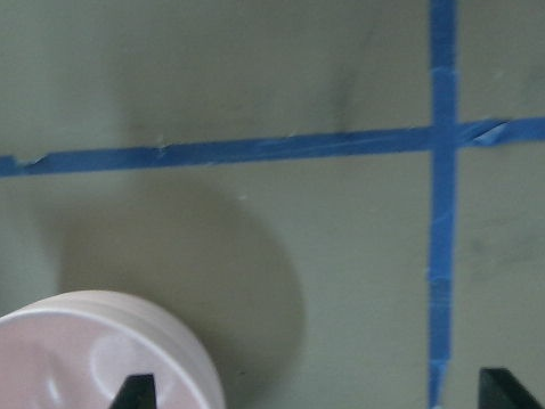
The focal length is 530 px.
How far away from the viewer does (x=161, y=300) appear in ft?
0.825

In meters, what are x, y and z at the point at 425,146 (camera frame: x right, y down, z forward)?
(0.061, -0.023, 0.212)

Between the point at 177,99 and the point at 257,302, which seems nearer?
the point at 177,99

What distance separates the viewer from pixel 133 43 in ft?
0.713

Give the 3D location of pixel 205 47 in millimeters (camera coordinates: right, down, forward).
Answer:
(-27, -64, 213)

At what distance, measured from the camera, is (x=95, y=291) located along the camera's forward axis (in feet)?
0.826

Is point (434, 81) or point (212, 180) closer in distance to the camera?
point (434, 81)

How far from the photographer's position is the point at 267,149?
22.2 centimetres

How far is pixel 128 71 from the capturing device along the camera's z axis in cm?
22.1

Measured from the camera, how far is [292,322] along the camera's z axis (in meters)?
0.244

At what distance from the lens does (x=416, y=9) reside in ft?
0.646

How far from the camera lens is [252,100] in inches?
8.53

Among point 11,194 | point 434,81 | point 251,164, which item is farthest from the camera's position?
point 11,194

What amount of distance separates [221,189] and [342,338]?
8.8 cm

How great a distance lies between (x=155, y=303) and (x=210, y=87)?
106mm

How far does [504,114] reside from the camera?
20.3cm

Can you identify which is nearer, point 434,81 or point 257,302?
point 434,81

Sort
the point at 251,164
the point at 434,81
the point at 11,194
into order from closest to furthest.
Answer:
the point at 434,81
the point at 251,164
the point at 11,194

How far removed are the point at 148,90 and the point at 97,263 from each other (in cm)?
8.7

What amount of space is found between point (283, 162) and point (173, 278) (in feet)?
0.251

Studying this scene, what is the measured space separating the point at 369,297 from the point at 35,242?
0.158 m

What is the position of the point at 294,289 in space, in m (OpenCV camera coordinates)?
(0.010, 0.038, 0.239)

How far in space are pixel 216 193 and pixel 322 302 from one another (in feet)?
0.224
